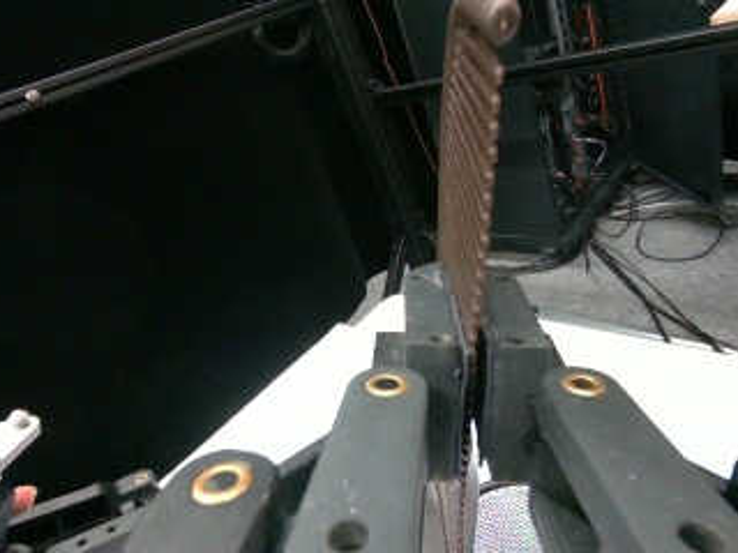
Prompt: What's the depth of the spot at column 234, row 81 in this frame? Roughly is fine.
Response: 119 centimeters

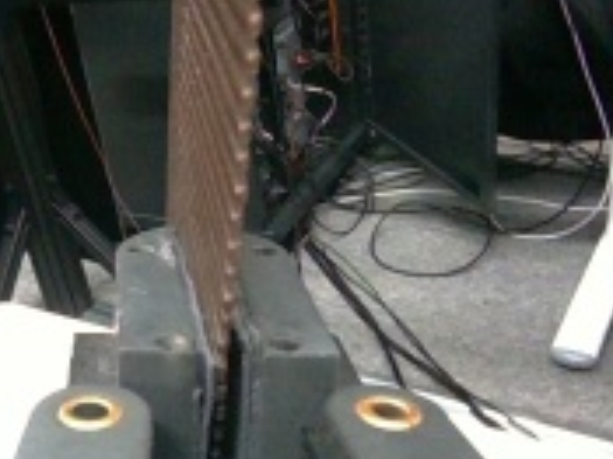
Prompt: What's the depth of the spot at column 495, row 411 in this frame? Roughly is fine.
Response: 135 centimeters

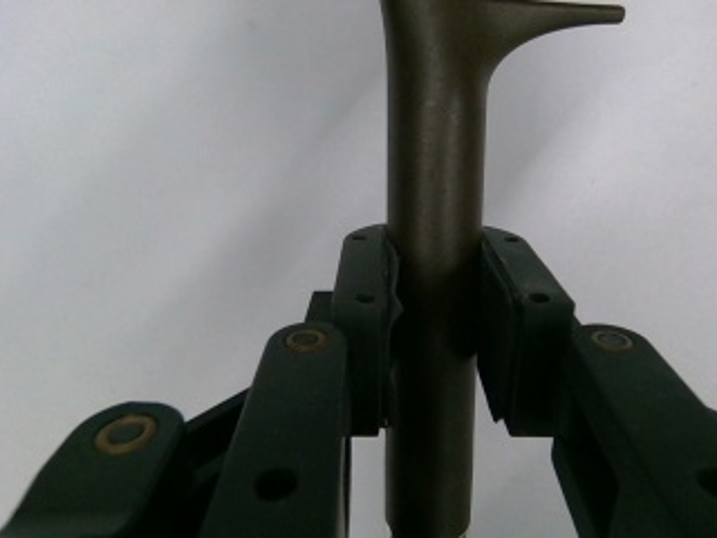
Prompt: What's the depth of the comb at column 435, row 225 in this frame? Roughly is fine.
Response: 8 centimeters

